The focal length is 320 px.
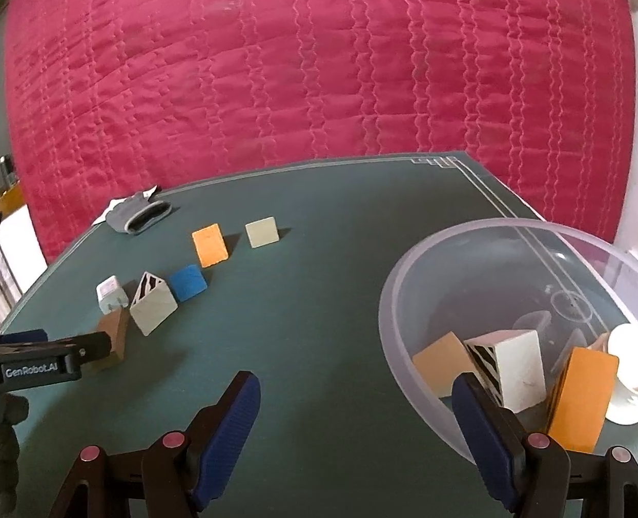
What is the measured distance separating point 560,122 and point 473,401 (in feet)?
2.269

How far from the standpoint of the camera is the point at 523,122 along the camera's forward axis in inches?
19.60

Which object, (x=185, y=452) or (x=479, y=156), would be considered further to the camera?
(x=479, y=156)

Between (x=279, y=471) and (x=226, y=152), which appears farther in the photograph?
(x=226, y=152)

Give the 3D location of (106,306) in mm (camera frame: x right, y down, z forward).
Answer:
(-212, 40, 259)

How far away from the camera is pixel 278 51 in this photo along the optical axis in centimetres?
48.9

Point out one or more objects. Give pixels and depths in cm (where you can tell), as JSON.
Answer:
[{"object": "orange block", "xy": [584, 395], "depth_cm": 9.8}, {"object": "white cup", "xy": [635, 375]}, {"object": "striped wedge", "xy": [512, 370], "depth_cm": 13.1}, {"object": "clear bowl", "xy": [490, 286]}]

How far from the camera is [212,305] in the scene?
0.254 m

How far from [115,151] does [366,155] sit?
22.08 inches

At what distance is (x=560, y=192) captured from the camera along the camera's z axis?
547 mm

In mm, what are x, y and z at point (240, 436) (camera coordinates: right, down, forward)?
(-26, 54, 85)

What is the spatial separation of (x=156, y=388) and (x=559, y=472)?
0.734 ft

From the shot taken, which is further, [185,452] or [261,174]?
[261,174]

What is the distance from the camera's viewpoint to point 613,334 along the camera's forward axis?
11.7 centimetres

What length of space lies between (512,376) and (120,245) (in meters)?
0.502

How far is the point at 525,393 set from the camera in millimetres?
128

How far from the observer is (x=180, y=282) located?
0.268 metres

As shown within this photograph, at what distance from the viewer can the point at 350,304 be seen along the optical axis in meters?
0.229
